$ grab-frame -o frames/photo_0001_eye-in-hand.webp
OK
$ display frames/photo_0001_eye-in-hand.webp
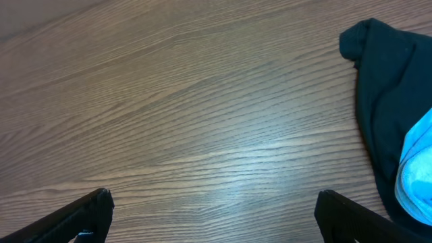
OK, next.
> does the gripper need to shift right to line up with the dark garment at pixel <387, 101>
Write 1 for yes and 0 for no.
1
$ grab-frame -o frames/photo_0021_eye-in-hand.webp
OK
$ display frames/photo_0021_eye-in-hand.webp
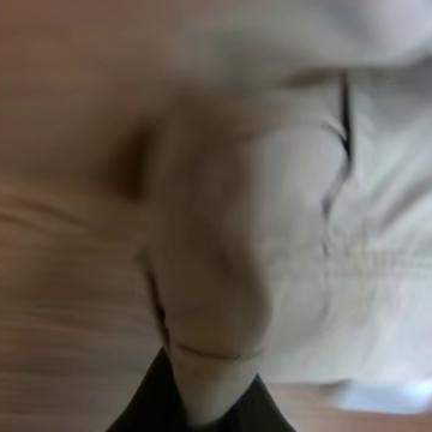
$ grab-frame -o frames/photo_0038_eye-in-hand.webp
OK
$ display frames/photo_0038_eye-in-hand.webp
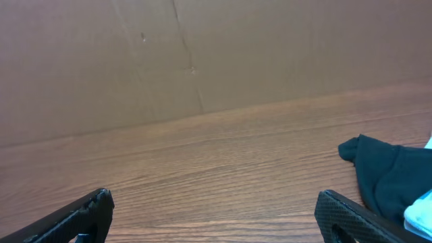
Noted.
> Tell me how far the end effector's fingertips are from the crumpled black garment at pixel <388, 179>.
27.4 centimeters
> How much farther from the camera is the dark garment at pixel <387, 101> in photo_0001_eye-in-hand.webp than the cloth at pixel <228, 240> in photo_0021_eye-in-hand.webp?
10.2 centimeters
